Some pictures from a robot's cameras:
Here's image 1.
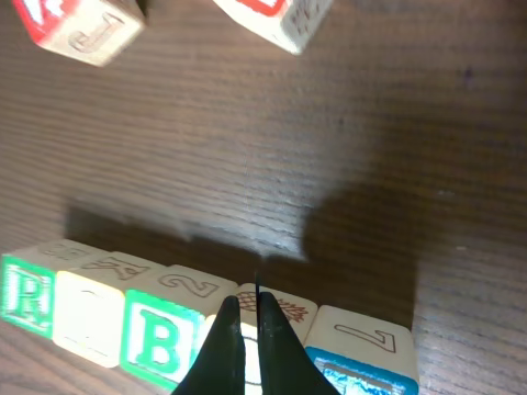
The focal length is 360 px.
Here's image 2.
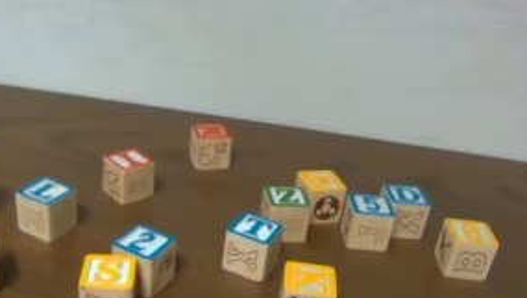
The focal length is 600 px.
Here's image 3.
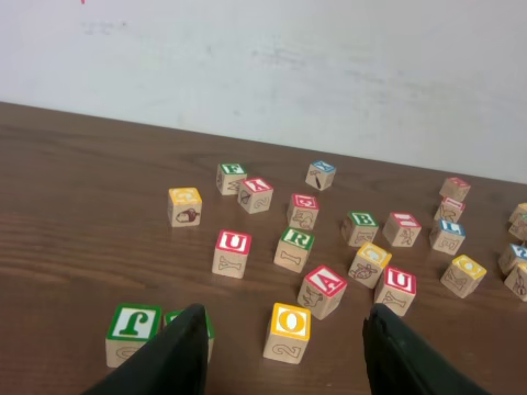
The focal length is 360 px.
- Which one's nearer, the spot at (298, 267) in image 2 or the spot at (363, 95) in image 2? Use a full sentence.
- When the spot at (298, 267) in image 2 and the spot at (363, 95) in image 2 are compared by distance to the camera, the closer is the spot at (298, 267) in image 2.
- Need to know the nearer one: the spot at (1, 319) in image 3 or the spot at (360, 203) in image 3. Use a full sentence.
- When the spot at (1, 319) in image 3 and the spot at (360, 203) in image 3 are compared by distance to the camera, the closer is the spot at (1, 319) in image 3.
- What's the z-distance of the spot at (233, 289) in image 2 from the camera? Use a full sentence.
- The range from the camera to the spot at (233, 289) in image 2 is 382 mm.
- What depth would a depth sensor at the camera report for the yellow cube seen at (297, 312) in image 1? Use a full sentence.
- The distance from the camera to the yellow cube seen at (297, 312) in image 1 comes out to 118 mm.
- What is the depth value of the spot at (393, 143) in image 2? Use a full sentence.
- The range from the camera to the spot at (393, 143) in image 2 is 625 mm.
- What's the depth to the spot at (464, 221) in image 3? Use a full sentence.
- The spot at (464, 221) in image 3 sits 517 mm from the camera.
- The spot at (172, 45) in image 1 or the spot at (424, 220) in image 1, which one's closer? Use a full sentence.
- Between the spot at (172, 45) in image 1 and the spot at (424, 220) in image 1, the nearer to the camera turns out to be the spot at (424, 220) in image 1.
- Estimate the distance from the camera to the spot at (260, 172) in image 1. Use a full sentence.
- The spot at (260, 172) in image 1 sits 129 mm from the camera.
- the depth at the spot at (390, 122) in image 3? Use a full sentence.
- The camera is separated from the spot at (390, 122) in image 3 by 617 mm.
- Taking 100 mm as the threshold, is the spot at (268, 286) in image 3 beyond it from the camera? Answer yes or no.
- yes
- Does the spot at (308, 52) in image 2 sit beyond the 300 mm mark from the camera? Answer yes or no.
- yes
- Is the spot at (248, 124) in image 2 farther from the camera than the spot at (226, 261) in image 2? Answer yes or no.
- yes
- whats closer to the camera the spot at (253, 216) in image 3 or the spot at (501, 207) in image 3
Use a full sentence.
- The nearer to the camera, of the spot at (253, 216) in image 3 and the spot at (501, 207) in image 3, is the spot at (253, 216) in image 3.
